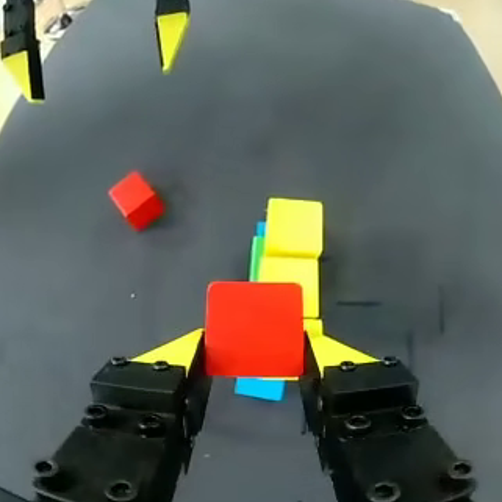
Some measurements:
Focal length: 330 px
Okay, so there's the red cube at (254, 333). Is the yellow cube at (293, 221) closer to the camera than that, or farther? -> farther
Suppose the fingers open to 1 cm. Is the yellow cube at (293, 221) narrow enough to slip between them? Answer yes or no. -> No
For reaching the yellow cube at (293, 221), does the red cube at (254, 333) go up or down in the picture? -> up
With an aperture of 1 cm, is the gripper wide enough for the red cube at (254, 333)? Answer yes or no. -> No
